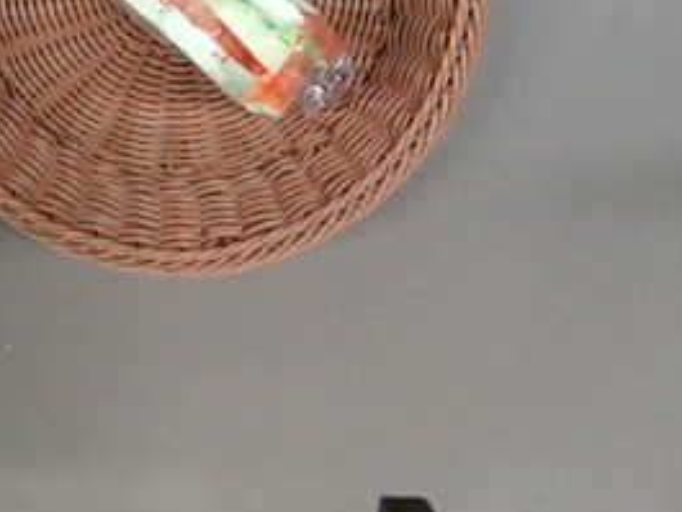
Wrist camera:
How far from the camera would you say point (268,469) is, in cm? The camera is 63.6 cm from point (268,469).
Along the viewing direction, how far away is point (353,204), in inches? The camera is 20.1 in from point (353,204).
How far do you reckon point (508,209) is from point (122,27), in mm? Estimated: 238 mm.
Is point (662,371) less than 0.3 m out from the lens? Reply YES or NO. NO
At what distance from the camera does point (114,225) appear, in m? Roughly 0.518 m from the viewpoint.
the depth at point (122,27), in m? About 0.503 m from the camera.
